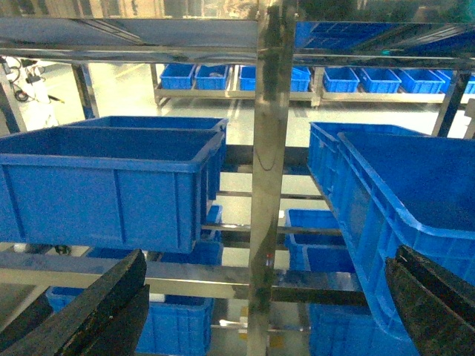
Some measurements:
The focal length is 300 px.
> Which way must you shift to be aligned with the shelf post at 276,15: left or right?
right
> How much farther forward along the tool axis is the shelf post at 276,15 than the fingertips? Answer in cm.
26.0
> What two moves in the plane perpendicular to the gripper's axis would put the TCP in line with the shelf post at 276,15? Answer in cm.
2.4 to the right and 6.6 up
